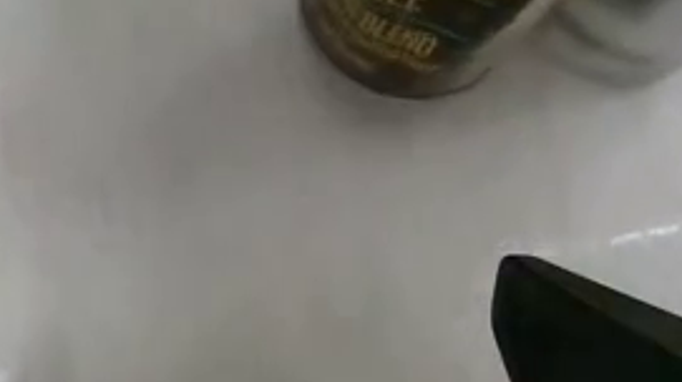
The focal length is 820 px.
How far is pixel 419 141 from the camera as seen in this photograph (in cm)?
21.0

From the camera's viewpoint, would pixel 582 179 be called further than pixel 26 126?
Yes

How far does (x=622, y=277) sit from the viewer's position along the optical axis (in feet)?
0.703

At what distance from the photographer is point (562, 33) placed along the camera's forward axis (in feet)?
0.716

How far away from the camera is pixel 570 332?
0.320 ft

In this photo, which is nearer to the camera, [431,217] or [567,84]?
[431,217]

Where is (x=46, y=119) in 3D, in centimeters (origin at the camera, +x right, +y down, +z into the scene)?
(-7.0, -1.7, 18.4)

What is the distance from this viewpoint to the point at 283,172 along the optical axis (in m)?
0.197

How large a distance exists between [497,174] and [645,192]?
39 millimetres

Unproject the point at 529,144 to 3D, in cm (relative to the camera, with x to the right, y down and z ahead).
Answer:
(4.6, -1.2, 21.8)

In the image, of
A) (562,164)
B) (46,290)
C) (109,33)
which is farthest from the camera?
(562,164)

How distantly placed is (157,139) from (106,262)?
0.032 meters

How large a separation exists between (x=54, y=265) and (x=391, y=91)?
9.0 cm

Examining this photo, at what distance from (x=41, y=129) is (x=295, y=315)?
74 mm

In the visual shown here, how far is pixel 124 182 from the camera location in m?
0.185

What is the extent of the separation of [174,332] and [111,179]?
0.038 m

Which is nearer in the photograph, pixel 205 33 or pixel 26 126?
pixel 26 126

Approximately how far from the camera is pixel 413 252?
0.659ft

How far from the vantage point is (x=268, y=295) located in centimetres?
18.8

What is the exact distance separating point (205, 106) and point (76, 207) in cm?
4.0

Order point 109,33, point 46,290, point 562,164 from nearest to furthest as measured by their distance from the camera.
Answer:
1. point 46,290
2. point 109,33
3. point 562,164

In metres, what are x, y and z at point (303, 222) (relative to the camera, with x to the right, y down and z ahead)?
(-0.010, 0.007, 0.195)

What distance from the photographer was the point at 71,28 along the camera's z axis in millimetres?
193
